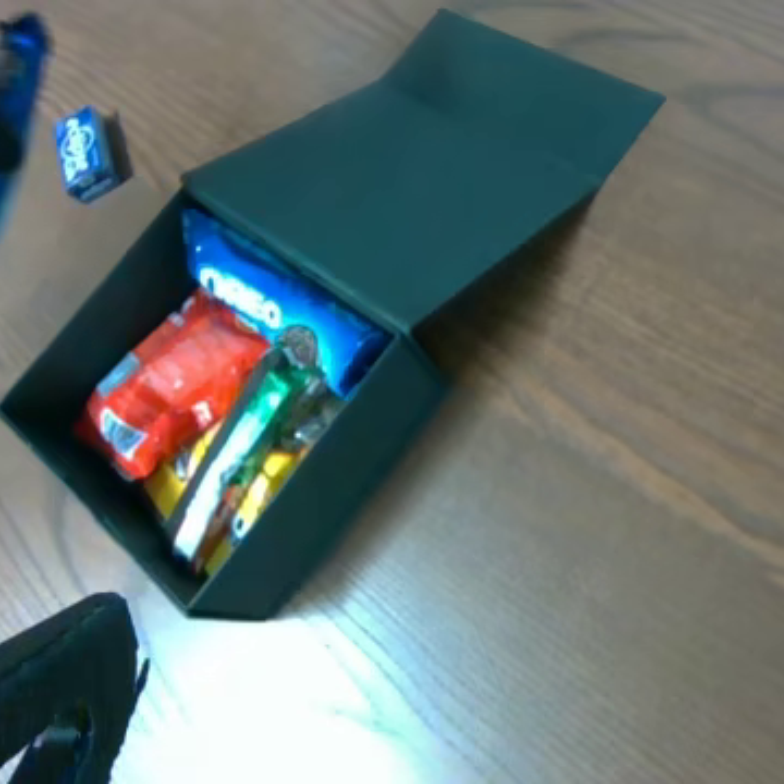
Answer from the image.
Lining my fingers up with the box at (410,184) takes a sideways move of 40 mm left.
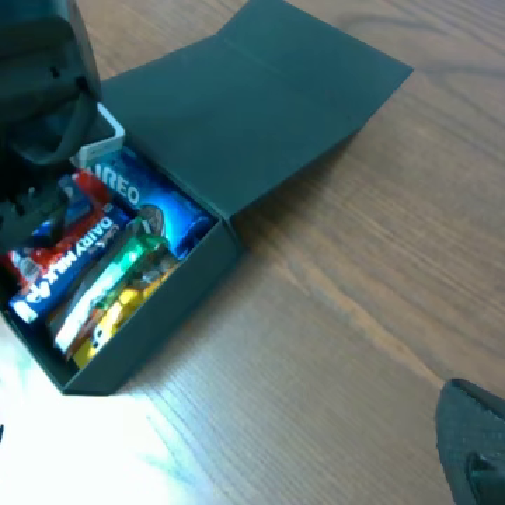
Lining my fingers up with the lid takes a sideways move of 23 mm right.
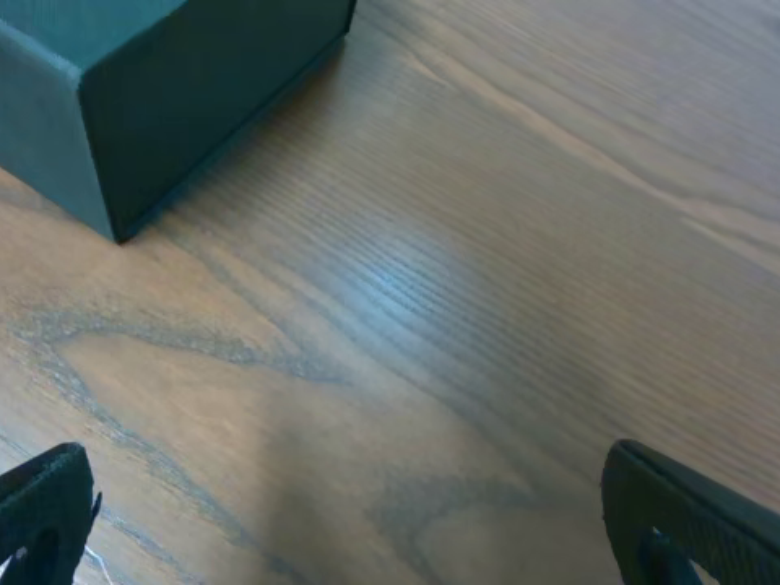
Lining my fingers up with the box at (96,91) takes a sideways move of 68 mm left.
